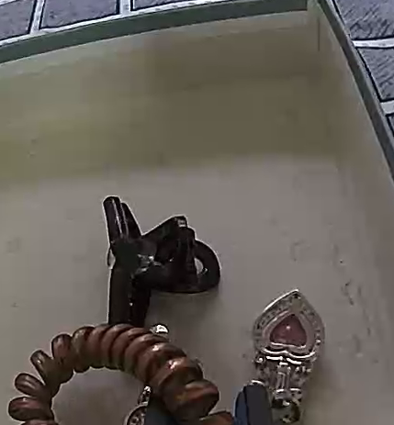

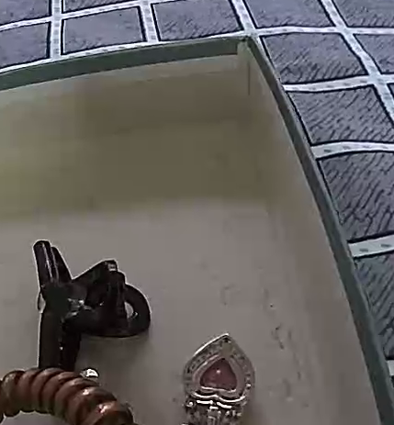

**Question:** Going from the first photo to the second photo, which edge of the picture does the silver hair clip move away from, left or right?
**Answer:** right

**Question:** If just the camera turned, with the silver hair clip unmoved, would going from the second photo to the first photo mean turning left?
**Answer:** yes

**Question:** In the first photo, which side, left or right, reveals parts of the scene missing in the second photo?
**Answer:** left

